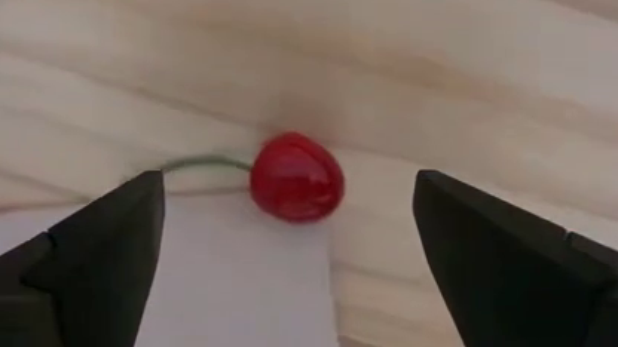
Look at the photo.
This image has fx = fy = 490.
### Looking at the red cherry, how wide is it? No need to be exact. Don't use digits.
Twenty-six millimetres.

### Quick one: depth of the red cherry? No need to be exact. Don't use digits.
One hundred thirty-two millimetres.

